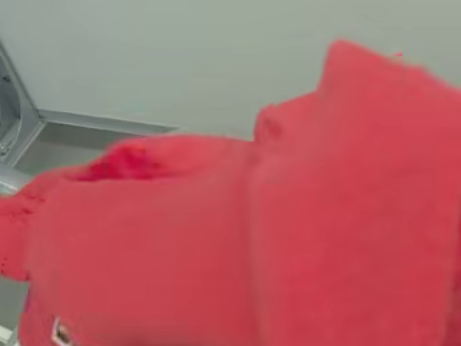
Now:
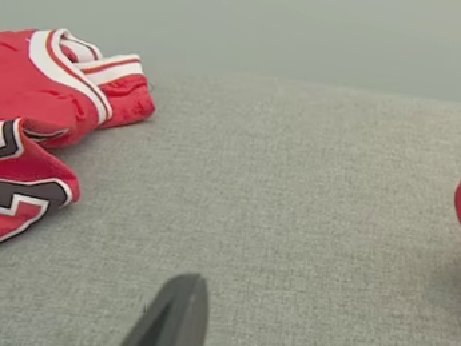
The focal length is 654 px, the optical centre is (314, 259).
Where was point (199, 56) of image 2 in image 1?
[421, 16]
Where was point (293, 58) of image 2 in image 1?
out of view
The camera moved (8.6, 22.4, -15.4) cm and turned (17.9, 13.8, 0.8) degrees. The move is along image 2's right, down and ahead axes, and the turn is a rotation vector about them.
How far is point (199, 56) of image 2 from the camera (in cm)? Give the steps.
In image 1: (421, 16)
Lens distortion: small
Corrected for the turn = (421, 16) rotated by (-17.9, -13.8, -0.8) degrees = (258, 232)
Parallax in y = 232 - 56 = 176 px
Pixels from centre = 232 - 259 = -27 px
Depth = (focal length * move down - pixels from centre * move ahead) / parallax = (654 * 22.4 - (-27) * (-15.4)) / 176 = (14649.6 - 415.8) / 176 = 14233.8 / 176 = 80.9 cm
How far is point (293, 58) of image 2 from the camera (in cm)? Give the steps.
In image 1: out of view, so can't triangulate
Depth ≈ 80.5 cm
